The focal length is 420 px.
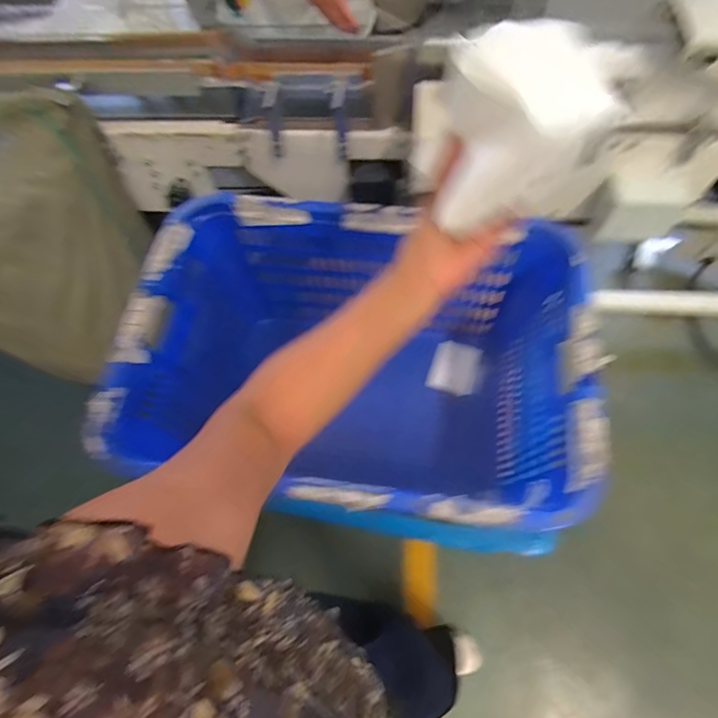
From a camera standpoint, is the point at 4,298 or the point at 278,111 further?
the point at 4,298

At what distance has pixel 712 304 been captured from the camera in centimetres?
148.6

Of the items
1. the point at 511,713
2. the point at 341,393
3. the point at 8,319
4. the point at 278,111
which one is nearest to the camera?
the point at 341,393

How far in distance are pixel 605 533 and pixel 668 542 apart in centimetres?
16.8

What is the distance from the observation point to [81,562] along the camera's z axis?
6.10 inches

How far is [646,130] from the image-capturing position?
82.6 centimetres

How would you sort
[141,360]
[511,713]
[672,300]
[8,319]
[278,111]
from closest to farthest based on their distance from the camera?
[141,360]
[278,111]
[8,319]
[511,713]
[672,300]

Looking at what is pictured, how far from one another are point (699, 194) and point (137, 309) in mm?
1165

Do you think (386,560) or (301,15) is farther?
(386,560)

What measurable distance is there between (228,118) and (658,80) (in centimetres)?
83.1

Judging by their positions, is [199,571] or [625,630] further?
[625,630]

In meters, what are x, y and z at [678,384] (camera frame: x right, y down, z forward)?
(1.329, 0.108, 1.669)

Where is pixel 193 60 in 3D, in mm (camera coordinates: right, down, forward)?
(-344, -625, 916)

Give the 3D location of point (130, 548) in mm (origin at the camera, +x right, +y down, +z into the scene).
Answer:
(-90, 75, 168)

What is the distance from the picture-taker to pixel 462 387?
37.96 inches

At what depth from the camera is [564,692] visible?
3.880ft

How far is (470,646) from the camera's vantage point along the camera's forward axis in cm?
112.4

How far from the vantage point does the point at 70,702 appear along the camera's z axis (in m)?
0.131

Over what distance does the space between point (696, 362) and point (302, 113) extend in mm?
1720

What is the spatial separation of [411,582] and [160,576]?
1.201 m

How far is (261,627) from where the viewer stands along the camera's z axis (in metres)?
0.224

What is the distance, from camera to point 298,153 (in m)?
0.939
